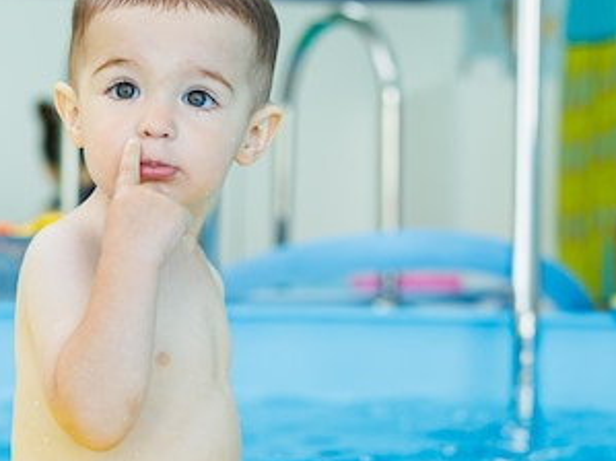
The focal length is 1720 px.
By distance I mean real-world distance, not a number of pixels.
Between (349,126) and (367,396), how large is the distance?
353cm

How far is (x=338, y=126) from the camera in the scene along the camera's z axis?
249 inches

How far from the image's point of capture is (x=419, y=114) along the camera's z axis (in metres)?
5.87

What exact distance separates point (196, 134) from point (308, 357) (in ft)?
5.54

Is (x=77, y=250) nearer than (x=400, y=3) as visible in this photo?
Yes

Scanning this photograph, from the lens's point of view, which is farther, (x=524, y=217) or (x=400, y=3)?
(x=400, y=3)

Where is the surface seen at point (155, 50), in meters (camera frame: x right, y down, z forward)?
(-0.11, -0.13, 1.22)

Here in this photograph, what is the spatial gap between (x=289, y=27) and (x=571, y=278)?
3233 millimetres

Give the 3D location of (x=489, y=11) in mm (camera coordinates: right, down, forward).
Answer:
(651, -787, 6210)

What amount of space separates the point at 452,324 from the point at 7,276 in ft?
3.38

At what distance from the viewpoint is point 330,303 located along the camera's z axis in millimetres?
3683

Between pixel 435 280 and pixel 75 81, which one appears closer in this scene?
pixel 75 81

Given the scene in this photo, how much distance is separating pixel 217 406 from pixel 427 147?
4.49 metres

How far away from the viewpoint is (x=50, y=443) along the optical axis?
126 cm

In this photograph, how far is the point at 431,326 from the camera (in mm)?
2914

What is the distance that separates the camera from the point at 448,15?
6.49 metres

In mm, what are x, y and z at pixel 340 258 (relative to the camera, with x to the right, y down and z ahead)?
(59, 50, 3103)

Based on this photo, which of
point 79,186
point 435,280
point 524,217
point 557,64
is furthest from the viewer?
point 557,64

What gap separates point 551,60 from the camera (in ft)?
18.4

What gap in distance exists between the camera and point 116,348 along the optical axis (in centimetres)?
117

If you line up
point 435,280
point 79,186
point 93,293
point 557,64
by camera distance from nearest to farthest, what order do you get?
point 93,293 < point 79,186 < point 435,280 < point 557,64

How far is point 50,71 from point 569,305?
3509 millimetres

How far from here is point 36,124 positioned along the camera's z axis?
6278 mm
